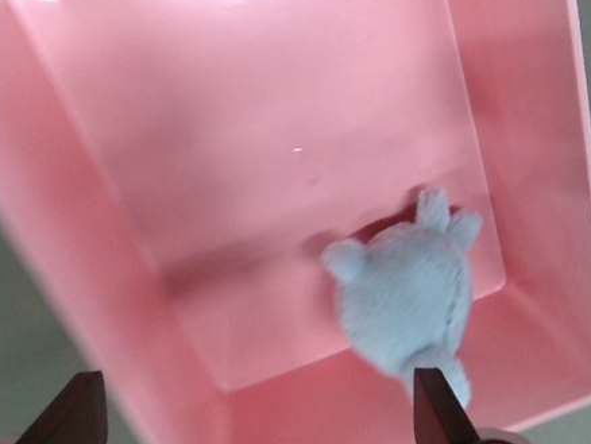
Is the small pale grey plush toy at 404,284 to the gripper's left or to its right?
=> right
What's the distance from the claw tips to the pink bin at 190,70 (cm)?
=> approx. 18.1 centimeters
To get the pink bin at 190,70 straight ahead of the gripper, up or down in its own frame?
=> up
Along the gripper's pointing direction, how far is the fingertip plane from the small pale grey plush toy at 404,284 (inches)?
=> approx. 4.8 inches
